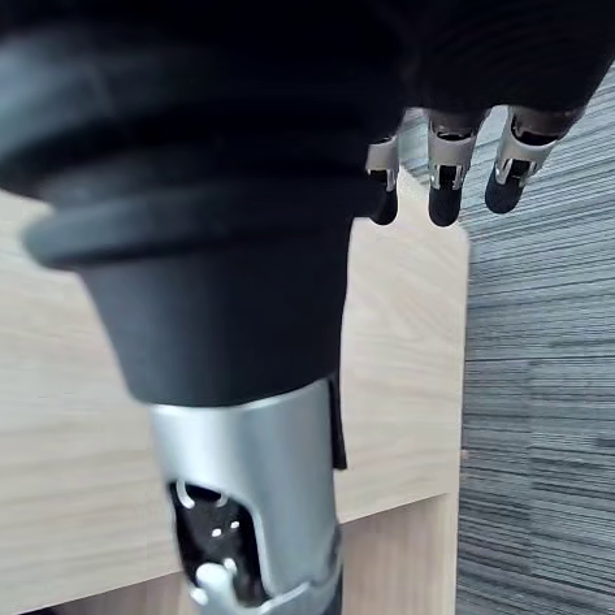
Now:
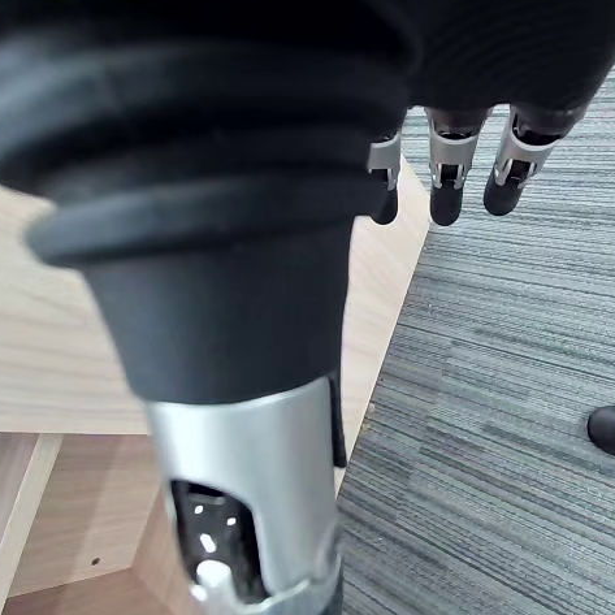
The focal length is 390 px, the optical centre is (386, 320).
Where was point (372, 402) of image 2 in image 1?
[464, 448]
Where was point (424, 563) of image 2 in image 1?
[578, 611]
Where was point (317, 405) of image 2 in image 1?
on the gripper
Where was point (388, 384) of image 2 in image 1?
[475, 424]
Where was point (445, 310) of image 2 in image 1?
[511, 333]
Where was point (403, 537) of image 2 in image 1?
[545, 586]
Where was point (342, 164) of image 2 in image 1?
on the gripper
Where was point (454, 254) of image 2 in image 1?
[502, 276]
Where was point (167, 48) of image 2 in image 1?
on the gripper
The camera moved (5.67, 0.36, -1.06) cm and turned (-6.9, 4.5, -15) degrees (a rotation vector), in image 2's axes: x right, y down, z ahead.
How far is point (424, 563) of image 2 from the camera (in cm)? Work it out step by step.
Match in image 1: (578, 611)
Lens distortion: small
Corrected for the turn = (578, 611) rotated by (6.9, -4.5, 15) degrees = (462, 568)
Shift in x = 462 - 424 = 38 px
Pixels from centre = 462 - 386 = 76 px
Depth = (focal length * move right - pixels from centre * move ahead) / shift = (390 * 5.67 - 76 * (-1.06)) / 38 = (2211.3 - (-80.56)) / 38 = 2291.86 / 38 = 60.3 cm
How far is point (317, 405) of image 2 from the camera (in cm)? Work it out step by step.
Match in image 1: it moves with the camera, so can't triangulate
Depth ≈ 6.6 cm
